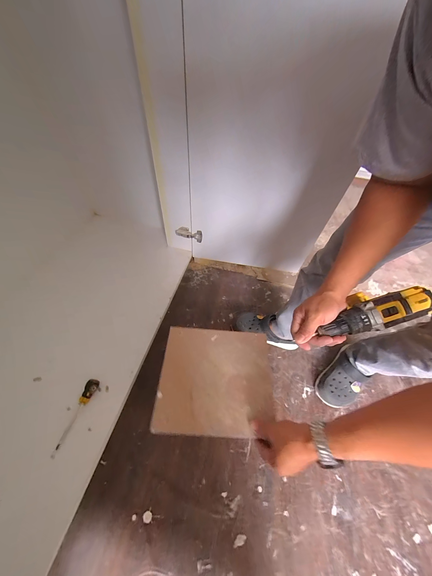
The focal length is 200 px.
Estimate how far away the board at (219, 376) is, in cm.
45.1
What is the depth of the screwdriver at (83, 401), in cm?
50.9
